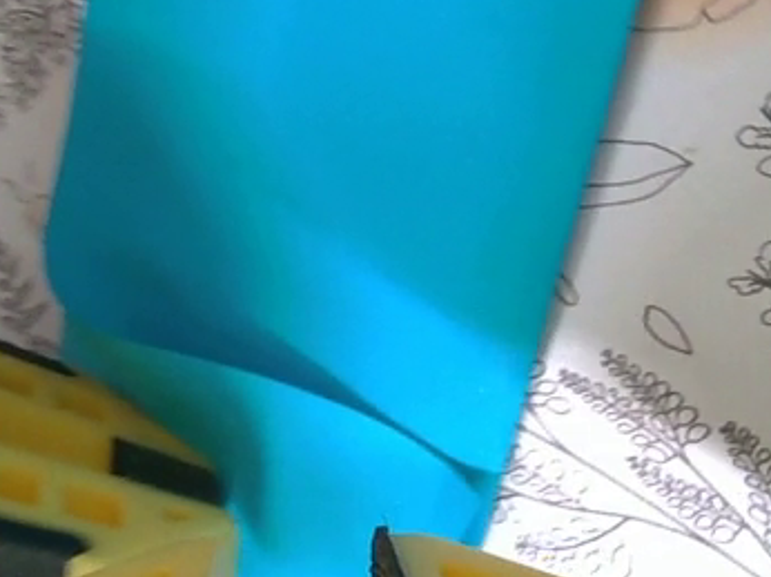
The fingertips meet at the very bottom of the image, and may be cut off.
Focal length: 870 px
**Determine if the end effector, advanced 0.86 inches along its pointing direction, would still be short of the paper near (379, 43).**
Yes

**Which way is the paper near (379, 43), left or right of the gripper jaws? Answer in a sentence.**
In this image, the paper near (379, 43) sits on the gripper's right.

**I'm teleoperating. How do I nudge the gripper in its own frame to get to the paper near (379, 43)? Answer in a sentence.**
Measured from the fingertips in the tool frame, the paper near (379, 43) lies 0.4 inches right, 1.8 inches up and 2.0 inches forward.

